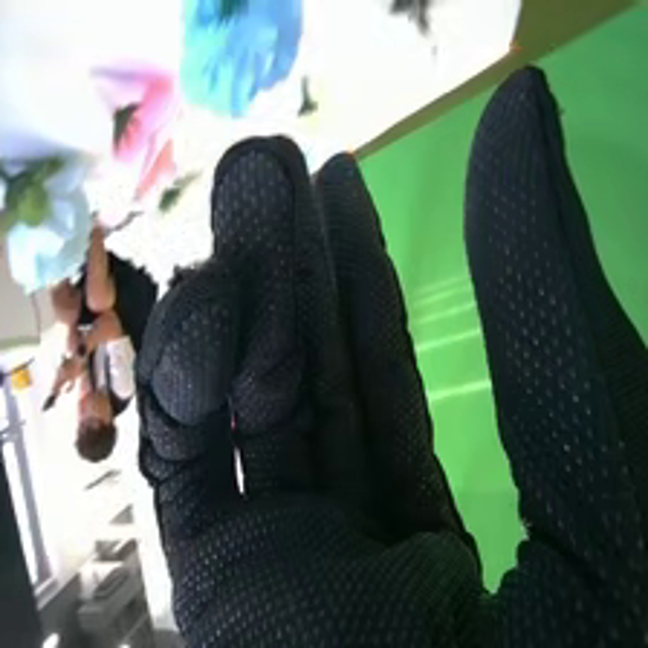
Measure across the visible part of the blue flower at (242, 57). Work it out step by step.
True size ~ 4.2 cm
Endpoints: (180, 57), (293, 57)
Size in pixels = 293 - 180 = 113 px
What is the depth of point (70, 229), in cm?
17.0
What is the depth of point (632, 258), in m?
0.983
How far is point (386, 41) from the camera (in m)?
0.196
